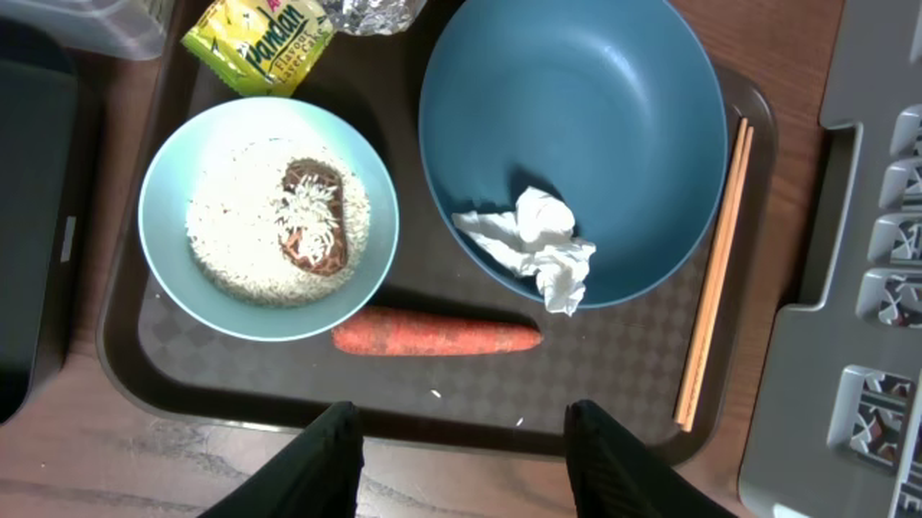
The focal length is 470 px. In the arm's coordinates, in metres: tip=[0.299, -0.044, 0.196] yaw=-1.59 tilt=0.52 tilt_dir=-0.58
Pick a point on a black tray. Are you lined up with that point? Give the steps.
Black tray: at (479, 402)
Where the gripper would land: (369, 312)
Error right in the image: about 0.075 m
Error up in the image: about -0.067 m
Image right, in the arm's axes = (cos(yaw), sin(yaw)) = (cos(-1.59), sin(-1.59)) = (-0.019, -1.000)
Image up, in the arm's axes = (-sin(yaw), cos(yaw)) = (1.000, -0.019)
Move = error right * image right + error up * image up = 0.075 * (-0.019, -1.000) + (-0.067) * (1.000, -0.019) = (-0.068, -0.074) m
Target = tip + move = (0.299, -0.044) + (-0.068, -0.074) = (0.231, -0.118) m
Distance to move = sqrt((-0.068)^2 + (-0.074)^2) = 0.100 m
Lined up (within 0.02 m)? 0.100 >= 0.02, so no
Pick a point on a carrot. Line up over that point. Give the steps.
Carrot: at (385, 331)
Where the gripper would land: (369, 312)
Error right in the image: about 0.008 m
Error up in the image: about -0.012 m
Image right, in the arm's axes = (cos(yaw), sin(yaw)) = (cos(-1.59), sin(-1.59)) = (-0.019, -1.000)
Image up, in the arm's axes = (-sin(yaw), cos(yaw)) = (1.000, -0.019)
Move = error right * image right + error up * image up = 0.008 * (-0.019, -1.000) + (-0.012) * (1.000, -0.019) = (-0.012, -0.008) m
Target = tip + move = (0.299, -0.044) + (-0.012, -0.008) = (0.287, -0.052) m
Distance to move = sqrt((-0.012)^2 + (-0.008)^2) = 0.014 m
Lined up before moving (within 0.02 m)? 0.014 < 0.02, so yes
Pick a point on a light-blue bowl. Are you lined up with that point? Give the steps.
Light-blue bowl: at (254, 120)
Where the gripper would land: (369, 312)
Error right in the image: about -0.061 m
Error up in the image: about 0.101 m
Image right, in the arm's axes = (cos(yaw), sin(yaw)) = (cos(-1.59), sin(-1.59)) = (-0.019, -1.000)
Image up, in the arm's axes = (-sin(yaw), cos(yaw)) = (1.000, -0.019)
Move = error right * image right + error up * image up = -0.061 * (-0.019, -1.000) + 0.101 * (1.000, -0.019) = (0.102, 0.059) m
Target = tip + move = (0.299, -0.044) + (0.102, 0.059) = (0.401, 0.015) m
Distance to move = sqrt(0.102^2 + 0.059^2) = 0.118 m
Lined up (within 0.02 m)? 0.118 >= 0.02, so no
